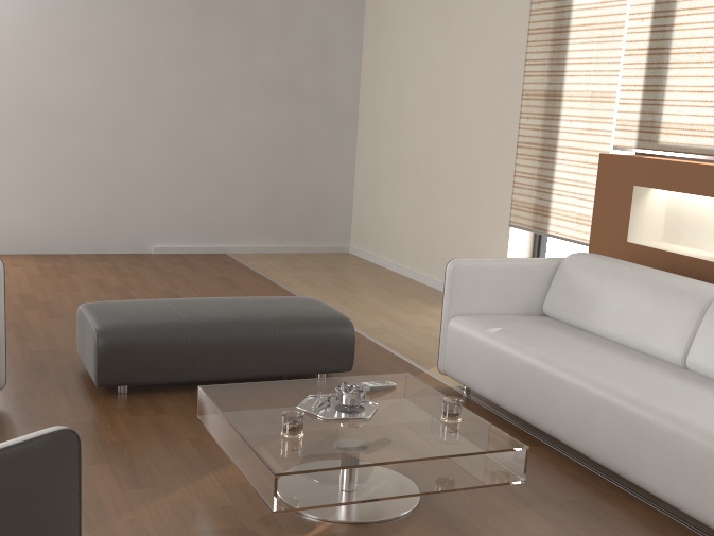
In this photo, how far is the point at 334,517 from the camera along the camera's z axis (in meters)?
3.17

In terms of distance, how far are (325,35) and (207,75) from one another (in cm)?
116

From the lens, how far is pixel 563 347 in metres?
4.21

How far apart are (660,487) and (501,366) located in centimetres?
109

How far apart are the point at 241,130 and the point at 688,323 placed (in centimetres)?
523

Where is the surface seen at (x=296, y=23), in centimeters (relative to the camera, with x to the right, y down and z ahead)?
(-54, -216, 846)

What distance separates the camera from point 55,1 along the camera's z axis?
7624 mm

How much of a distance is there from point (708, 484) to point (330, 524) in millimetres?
1275

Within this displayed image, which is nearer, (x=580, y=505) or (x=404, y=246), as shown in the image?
(x=580, y=505)

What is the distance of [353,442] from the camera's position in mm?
3076

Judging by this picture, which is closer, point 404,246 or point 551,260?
point 551,260

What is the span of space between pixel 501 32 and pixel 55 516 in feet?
17.6

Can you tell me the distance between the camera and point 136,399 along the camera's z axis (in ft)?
14.1

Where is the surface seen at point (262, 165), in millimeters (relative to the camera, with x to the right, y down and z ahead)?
(-855, -928, 8564)

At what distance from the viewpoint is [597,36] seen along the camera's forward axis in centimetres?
565

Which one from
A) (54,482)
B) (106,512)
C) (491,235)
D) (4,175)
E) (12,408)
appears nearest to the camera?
(54,482)

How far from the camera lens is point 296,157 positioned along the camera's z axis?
8.68 m

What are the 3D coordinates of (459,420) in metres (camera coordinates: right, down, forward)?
(0.37, 0.55, 3.34)

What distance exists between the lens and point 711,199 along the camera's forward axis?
5.05m

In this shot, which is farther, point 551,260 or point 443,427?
point 551,260

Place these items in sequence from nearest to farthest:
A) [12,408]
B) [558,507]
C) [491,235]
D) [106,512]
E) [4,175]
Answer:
[106,512]
[558,507]
[12,408]
[491,235]
[4,175]

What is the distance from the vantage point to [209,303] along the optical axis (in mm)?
4805

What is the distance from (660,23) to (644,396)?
2510mm
